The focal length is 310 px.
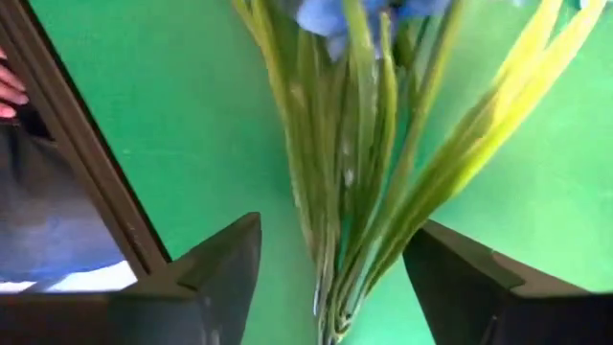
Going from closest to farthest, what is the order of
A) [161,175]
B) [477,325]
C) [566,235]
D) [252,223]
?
[477,325] → [252,223] → [566,235] → [161,175]

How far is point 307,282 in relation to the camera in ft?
0.445

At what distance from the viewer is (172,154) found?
0.437 feet

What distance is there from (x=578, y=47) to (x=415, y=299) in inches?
4.08

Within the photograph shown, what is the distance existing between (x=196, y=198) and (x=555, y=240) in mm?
142

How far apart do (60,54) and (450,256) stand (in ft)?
0.547

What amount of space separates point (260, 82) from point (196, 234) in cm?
7.6

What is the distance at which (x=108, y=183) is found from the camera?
0.473 ft

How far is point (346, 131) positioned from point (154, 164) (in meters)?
0.089

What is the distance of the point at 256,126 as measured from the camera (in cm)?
12.2

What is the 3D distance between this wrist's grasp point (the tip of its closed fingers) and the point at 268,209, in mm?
33

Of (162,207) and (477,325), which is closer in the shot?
(477,325)

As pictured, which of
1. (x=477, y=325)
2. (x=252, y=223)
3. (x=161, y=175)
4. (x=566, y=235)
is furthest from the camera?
(x=161, y=175)

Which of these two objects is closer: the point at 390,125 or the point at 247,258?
the point at 247,258

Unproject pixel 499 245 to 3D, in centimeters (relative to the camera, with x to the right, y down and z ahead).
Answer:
(7.3, 2.8, 11.5)

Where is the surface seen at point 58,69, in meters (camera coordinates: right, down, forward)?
(-0.106, -0.043, 0.133)

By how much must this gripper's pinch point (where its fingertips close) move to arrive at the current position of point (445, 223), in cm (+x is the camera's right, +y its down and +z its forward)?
(4.1, 0.2, 0.6)

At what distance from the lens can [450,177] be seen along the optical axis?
91 mm

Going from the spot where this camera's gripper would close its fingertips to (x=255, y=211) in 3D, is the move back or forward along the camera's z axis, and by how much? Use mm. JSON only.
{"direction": "forward", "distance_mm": 22}

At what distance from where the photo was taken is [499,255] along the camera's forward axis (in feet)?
0.230

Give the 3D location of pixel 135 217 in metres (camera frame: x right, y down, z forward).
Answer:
(-0.082, 0.023, 0.149)

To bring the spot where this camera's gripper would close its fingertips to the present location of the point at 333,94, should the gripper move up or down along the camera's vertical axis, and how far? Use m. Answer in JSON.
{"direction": "up", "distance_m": 0.042}

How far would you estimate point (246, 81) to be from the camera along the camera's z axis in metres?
0.119

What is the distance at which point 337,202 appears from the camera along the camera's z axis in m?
0.103

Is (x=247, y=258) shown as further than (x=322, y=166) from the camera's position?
No

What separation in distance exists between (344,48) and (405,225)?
5.8cm

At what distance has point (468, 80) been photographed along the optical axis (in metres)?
0.102
